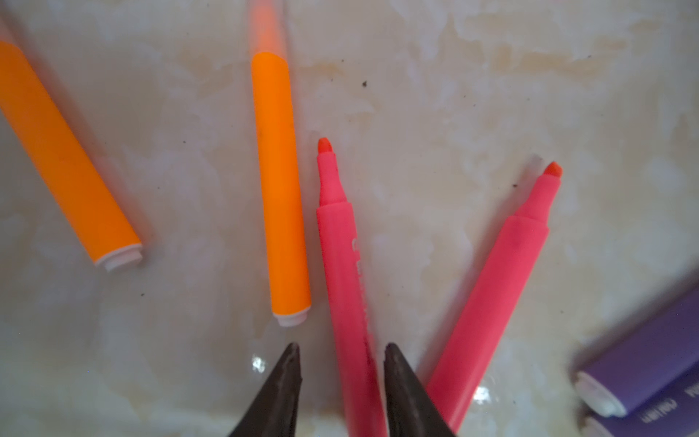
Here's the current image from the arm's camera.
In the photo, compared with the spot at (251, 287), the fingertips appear lower.
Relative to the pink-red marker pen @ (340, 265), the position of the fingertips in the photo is lower.
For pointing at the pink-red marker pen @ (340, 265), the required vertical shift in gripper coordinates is up.
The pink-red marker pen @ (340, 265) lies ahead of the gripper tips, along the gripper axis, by 1.5 centimeters.
